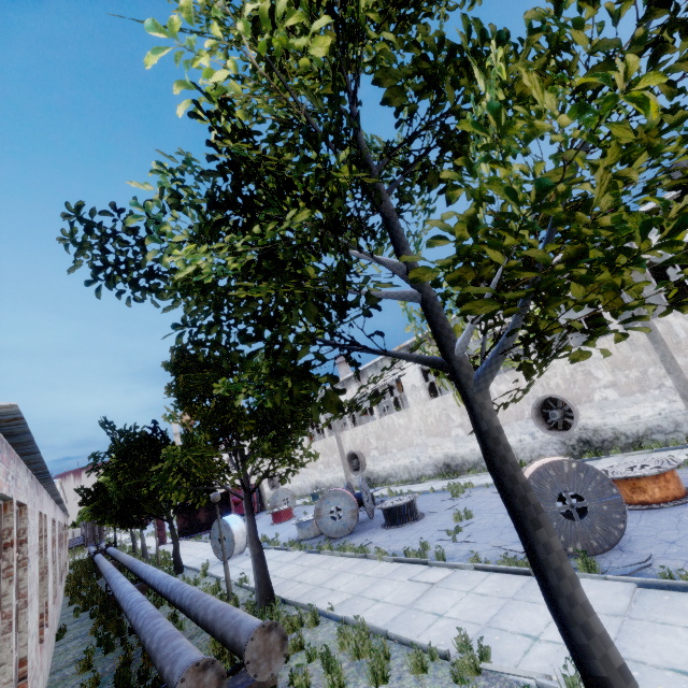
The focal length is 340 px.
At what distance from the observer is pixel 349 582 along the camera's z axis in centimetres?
1023

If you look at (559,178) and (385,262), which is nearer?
(559,178)

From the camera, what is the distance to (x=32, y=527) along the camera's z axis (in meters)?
7.39

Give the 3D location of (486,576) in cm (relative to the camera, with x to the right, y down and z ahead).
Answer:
(337, 551, 814)

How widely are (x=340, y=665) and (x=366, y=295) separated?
6.21 meters

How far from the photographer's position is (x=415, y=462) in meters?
26.4

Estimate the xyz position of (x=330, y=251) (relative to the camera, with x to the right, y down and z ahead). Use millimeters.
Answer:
(-148, -1025, 3791)

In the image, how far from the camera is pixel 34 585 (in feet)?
24.2

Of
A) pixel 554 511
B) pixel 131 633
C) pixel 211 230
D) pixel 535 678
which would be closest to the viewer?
pixel 211 230

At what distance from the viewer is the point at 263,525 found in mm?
26891

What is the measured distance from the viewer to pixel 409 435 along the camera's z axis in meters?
26.8

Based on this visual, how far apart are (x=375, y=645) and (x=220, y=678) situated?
303cm

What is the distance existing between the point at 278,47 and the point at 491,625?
895cm

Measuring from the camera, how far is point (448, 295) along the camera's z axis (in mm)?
5320

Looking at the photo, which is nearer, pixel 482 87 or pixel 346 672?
pixel 482 87

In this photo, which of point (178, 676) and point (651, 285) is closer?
point (178, 676)

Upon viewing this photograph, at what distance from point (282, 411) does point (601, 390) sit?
15969mm

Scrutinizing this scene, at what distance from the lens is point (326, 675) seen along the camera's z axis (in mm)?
5715

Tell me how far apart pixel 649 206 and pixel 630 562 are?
15.3m

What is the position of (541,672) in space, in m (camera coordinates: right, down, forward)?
(2.79, 4.65, 4.87)

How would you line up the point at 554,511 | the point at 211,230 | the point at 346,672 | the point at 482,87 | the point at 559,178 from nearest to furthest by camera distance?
the point at 559,178, the point at 482,87, the point at 211,230, the point at 346,672, the point at 554,511

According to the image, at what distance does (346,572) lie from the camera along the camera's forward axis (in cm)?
1112

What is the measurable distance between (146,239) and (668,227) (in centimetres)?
438
